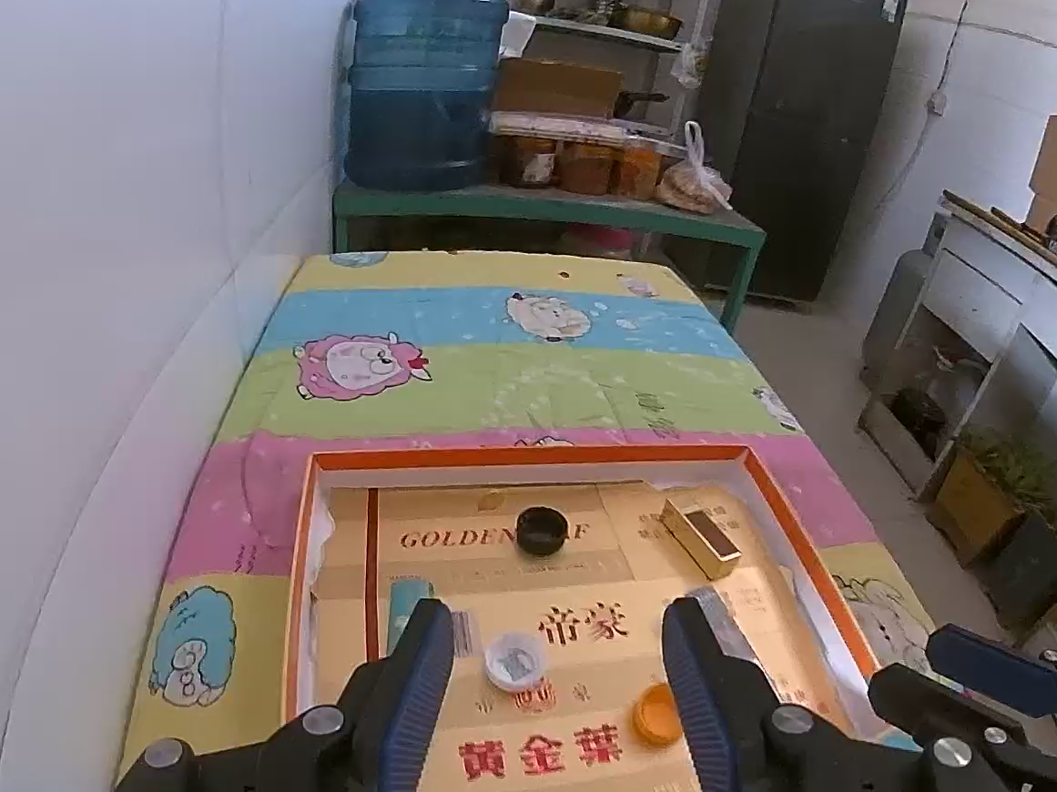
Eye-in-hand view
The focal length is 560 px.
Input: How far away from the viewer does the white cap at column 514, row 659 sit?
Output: Approximately 26 centimeters.
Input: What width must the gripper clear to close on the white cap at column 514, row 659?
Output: Just about 3 centimeters.
